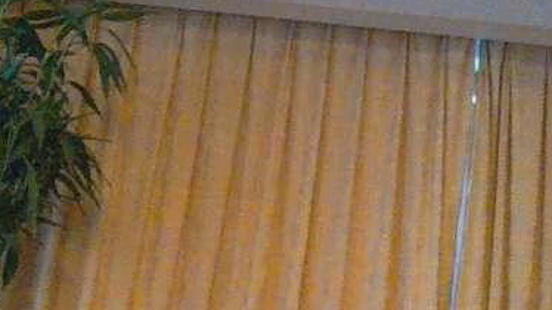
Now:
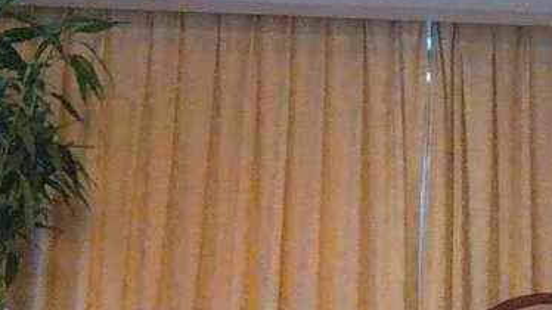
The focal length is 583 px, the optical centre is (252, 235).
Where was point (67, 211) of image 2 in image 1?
[76, 211]
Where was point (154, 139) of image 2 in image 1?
[176, 142]
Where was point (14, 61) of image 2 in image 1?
[32, 43]
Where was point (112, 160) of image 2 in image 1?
[130, 161]
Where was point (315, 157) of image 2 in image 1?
[346, 173]
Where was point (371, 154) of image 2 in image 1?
[407, 175]
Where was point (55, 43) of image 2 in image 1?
[79, 29]
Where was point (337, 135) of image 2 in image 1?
[372, 151]
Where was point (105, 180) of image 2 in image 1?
[120, 182]
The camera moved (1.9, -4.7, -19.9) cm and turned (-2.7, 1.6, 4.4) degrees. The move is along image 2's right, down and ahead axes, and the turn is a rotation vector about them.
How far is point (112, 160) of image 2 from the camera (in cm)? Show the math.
In image 1: (130, 161)
Lens distortion: small
Corrected for the turn = (130, 161) rotated by (2.7, -1.6, -4.4) degrees = (106, 143)
Shift in y = 143 − 160 = -17 px
Pixels from centre = 143 − 235 = -92 px
Depth = (focal length × move down − pixels from centre × move ahead) ÷ shift = (583 × (-4.7) − (-92) × (-19.9)) ÷ (-17) = (-2740.1 − 1830.8) ÷ (-17) = -4570.9 ÷ (-17) = 268.9 cm
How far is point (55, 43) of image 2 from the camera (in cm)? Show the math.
In image 1: (79, 29)
Lens distortion: small
Corrected for the turn = (79, 29) rotated by (2.7, -1.6, -4.4) degrees = (41, 11)
Shift in y = 11 − 43 = -32 px
Pixels from centre = 11 − 235 = -224 px
Depth = (focal length × move down − pixels from centre × move ahead) ÷ shift = (583 × (-4.7) − (-224) × (-19.9)) ÷ (-32) = (-2740.1 − 4457.6) ÷ (-32) = -7197.7 ÷ (-32) = 224.9 cm
